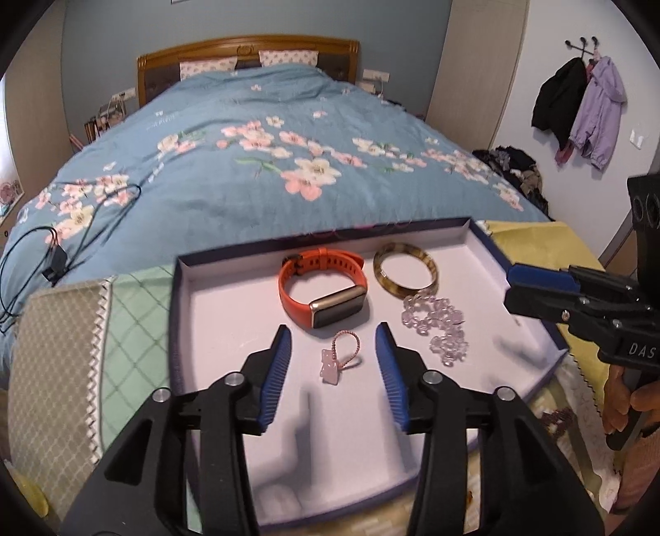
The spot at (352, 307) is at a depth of 18 centimeters.
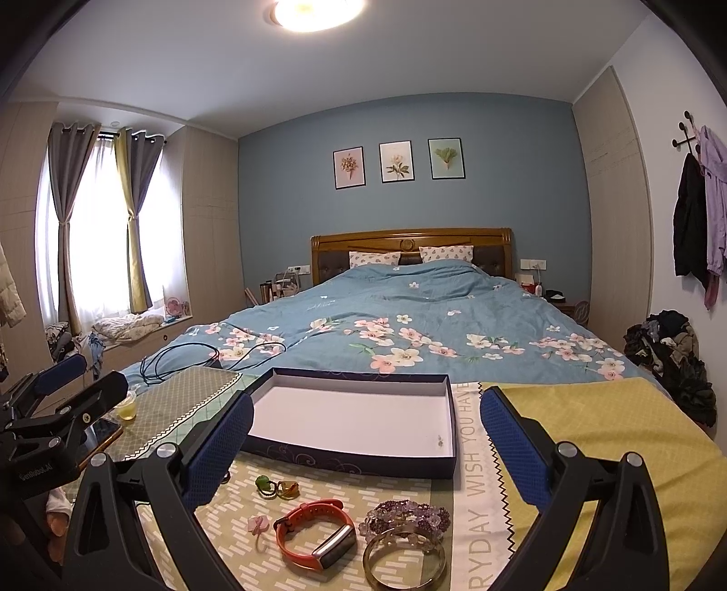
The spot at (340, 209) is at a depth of 251 centimeters.
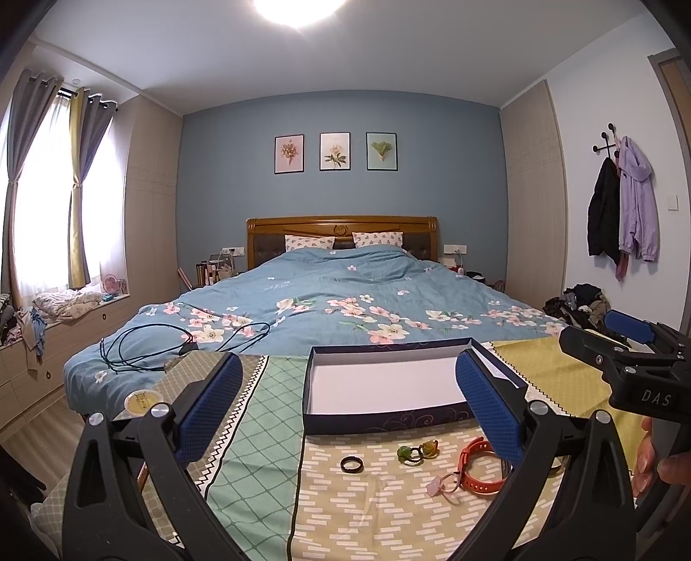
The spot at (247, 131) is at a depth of 234 centimeters.
